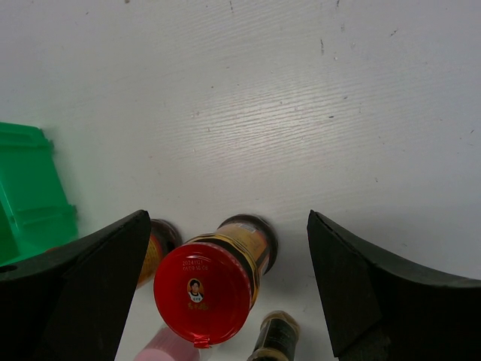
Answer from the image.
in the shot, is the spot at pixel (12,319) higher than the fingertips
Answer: no
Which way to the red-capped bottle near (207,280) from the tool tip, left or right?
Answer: left
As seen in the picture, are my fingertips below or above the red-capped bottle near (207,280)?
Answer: above
